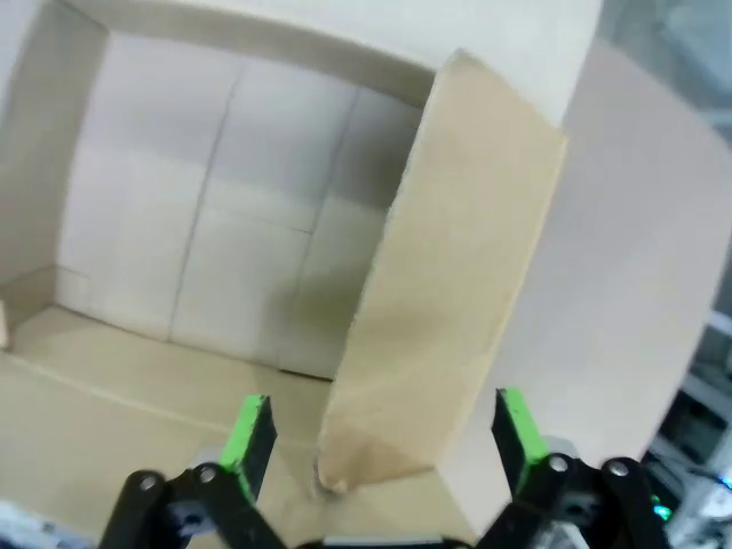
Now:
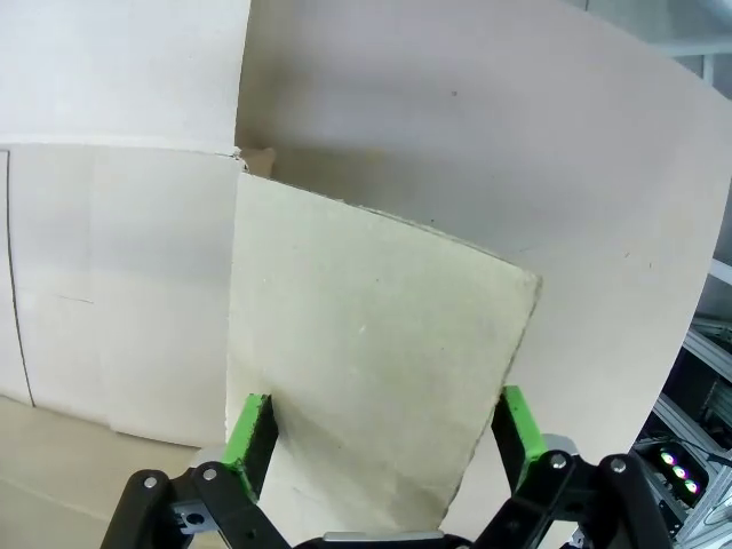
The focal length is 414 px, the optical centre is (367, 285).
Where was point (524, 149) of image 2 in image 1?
[632, 171]
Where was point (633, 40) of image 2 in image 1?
[692, 111]
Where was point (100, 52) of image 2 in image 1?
[504, 26]
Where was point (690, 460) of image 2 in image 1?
[660, 487]
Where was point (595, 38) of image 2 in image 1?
[673, 106]
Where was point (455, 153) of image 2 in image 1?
[598, 166]
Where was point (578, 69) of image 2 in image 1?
[663, 125]
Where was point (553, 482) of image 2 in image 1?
on the gripper
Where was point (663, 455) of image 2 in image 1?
hidden
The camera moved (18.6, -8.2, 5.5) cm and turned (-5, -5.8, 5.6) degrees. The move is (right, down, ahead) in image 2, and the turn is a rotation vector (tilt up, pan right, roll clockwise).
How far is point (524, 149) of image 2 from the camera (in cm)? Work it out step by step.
Match in image 1: (632, 171)
Lens distortion: too large to triangulate
Depth ≈ 25.9 cm
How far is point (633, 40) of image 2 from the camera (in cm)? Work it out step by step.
Match in image 1: (692, 111)
Lens distortion: too large to triangulate
Depth ≈ 23.2 cm
